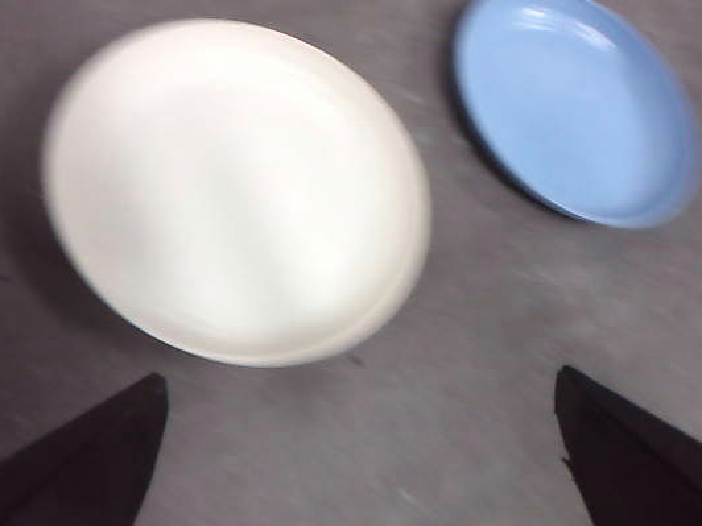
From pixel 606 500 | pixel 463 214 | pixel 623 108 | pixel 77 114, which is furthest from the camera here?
pixel 623 108

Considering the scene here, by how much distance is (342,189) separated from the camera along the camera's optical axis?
0.368m

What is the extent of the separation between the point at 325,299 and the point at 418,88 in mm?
177

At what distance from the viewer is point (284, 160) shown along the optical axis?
364 millimetres

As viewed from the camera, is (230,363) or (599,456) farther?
(230,363)

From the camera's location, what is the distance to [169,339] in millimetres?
290

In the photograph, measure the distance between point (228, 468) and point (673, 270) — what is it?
0.341 m

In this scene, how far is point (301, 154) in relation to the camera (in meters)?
0.369

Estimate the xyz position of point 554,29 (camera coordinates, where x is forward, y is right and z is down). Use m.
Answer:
(0.478, 0.165, -0.189)

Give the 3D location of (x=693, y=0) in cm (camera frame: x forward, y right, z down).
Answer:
(56.3, 32.9, -25.3)

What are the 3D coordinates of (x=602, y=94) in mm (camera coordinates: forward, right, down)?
(473, 201, -135)

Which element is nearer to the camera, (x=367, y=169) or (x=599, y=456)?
(x=599, y=456)

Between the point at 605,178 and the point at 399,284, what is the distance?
8.05 inches

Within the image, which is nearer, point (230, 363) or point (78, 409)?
point (78, 409)

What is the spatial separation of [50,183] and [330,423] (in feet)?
0.610

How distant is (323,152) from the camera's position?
37.3cm

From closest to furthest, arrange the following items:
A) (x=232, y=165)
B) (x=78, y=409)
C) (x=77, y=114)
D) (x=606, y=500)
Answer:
(x=606, y=500)
(x=78, y=409)
(x=77, y=114)
(x=232, y=165)

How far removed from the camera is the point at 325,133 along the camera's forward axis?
0.376 meters

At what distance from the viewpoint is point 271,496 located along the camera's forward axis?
303 millimetres

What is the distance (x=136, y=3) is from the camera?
372mm

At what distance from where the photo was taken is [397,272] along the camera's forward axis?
0.347m

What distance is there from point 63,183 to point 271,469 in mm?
176

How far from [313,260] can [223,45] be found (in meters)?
0.141
